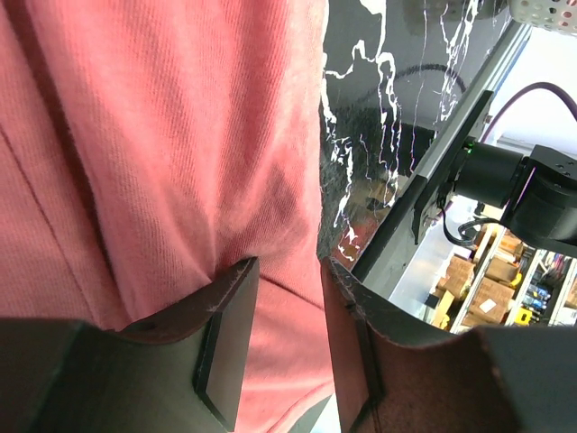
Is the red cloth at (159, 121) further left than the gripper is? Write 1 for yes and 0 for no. 1
